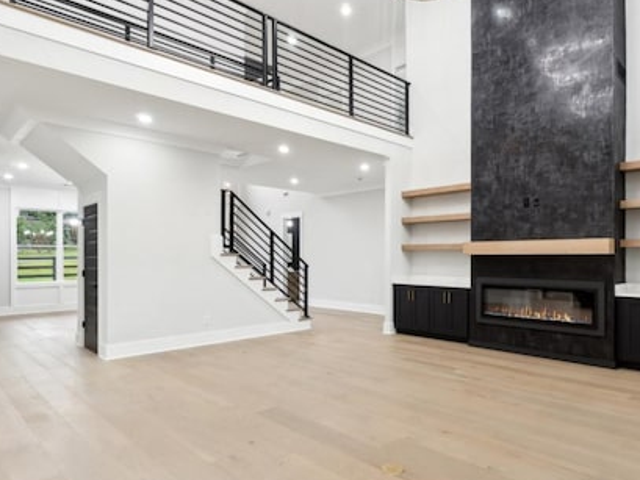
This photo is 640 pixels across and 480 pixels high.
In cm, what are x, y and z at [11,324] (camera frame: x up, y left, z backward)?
(-167, 591, -910)

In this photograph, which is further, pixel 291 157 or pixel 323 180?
pixel 323 180

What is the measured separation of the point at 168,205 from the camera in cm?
628

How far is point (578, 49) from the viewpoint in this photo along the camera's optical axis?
15.9 feet

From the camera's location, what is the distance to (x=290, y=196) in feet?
40.2

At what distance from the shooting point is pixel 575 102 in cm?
485

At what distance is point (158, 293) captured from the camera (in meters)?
6.09

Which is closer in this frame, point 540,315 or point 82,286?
point 540,315

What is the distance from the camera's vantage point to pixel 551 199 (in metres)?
4.97

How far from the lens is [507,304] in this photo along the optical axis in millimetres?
5552

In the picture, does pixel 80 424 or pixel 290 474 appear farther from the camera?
pixel 80 424

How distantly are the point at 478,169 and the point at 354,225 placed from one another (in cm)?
481

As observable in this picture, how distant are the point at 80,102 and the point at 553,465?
5214 mm

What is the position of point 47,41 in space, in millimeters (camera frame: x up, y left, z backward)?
(1609, 2191, -3923)

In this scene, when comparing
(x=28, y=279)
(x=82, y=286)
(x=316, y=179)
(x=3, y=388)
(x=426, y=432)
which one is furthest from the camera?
(x=28, y=279)

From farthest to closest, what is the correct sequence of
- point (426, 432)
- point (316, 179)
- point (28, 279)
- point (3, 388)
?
1. point (28, 279)
2. point (316, 179)
3. point (3, 388)
4. point (426, 432)

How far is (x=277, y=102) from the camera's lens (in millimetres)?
5455

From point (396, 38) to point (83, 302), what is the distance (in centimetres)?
747

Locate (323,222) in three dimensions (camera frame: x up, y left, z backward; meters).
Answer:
(0.41, -0.14, -11.19)

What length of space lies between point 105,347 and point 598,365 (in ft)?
19.1

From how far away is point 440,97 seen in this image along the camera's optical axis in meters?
6.96

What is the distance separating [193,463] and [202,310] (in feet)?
12.9

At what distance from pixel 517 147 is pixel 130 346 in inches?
217
